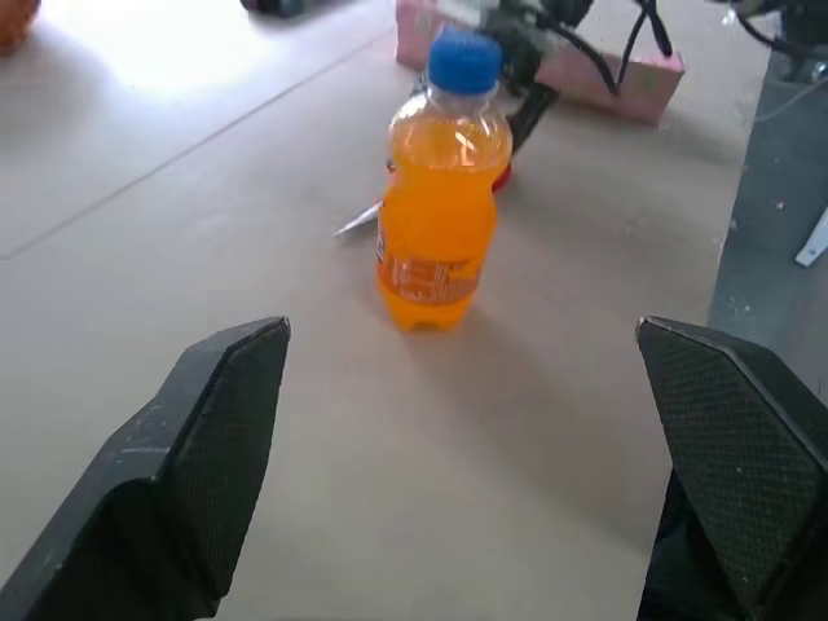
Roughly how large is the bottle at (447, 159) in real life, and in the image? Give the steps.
Physical size ≈ 14.4 cm
Endpoints: (427, 326), (464, 31)
Size in pixels = √((464 − 427)² + (326 − 31)²) = 297 px
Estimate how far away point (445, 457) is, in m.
0.245
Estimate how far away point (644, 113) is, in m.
0.463
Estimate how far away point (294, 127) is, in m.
0.419
